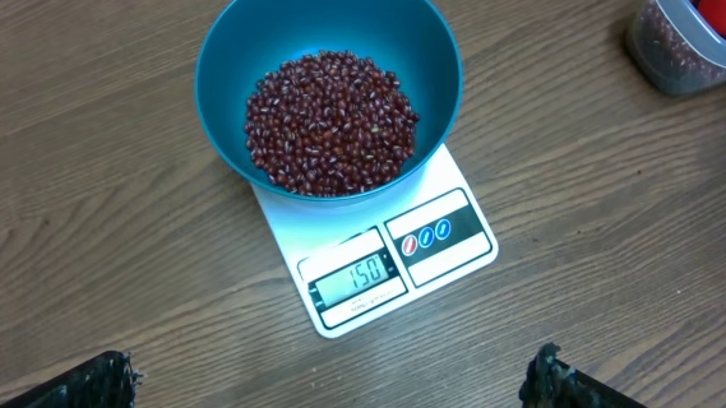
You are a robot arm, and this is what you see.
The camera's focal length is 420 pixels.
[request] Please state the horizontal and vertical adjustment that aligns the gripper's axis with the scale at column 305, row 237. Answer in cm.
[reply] To center the scale at column 305, row 237 on the tool axis, the gripper moves 2.2 cm to the left and 7.3 cm down.
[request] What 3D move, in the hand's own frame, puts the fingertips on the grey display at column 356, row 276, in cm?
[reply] Go 1.7 cm to the right, 9.7 cm down and 19.4 cm forward.
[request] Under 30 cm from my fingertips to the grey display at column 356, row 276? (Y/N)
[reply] Y
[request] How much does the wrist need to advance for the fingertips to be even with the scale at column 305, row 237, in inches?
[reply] Roughly 8.3 in ahead of the tips.
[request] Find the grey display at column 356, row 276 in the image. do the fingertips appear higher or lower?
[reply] The fingertips are lower in the image.
